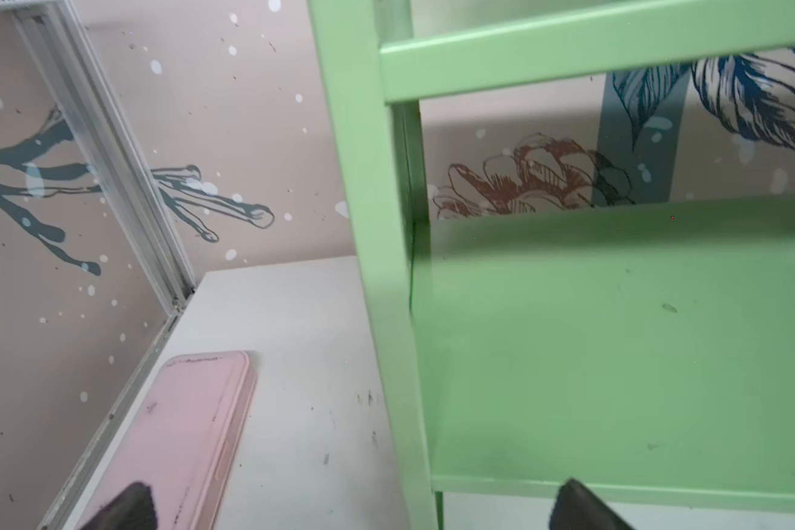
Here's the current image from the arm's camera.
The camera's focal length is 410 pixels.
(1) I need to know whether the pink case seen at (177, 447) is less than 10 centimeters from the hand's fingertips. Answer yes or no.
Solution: No.
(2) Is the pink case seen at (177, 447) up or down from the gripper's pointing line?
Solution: Down.
